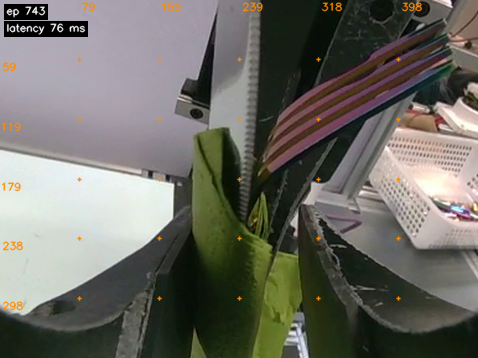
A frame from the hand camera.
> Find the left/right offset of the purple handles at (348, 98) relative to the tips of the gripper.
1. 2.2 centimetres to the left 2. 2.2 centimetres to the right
2. 2.2 centimetres to the right
